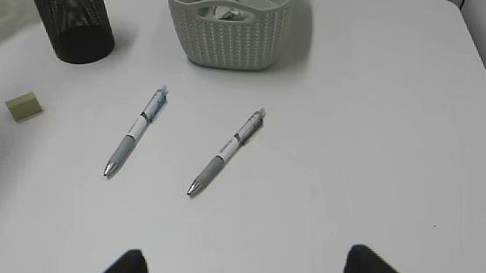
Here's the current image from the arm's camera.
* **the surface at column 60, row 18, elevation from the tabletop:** 6.0 centimetres
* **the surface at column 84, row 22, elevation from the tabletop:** 5.1 centimetres
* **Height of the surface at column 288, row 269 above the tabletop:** 0.0 centimetres
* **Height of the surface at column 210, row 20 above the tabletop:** 7.3 centimetres
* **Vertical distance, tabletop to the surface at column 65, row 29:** 4.6 centimetres
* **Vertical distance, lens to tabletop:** 34.1 centimetres
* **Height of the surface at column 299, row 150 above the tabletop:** 0.0 centimetres
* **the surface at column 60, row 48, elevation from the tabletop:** 1.9 centimetres
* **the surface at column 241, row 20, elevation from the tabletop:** 6.2 centimetres
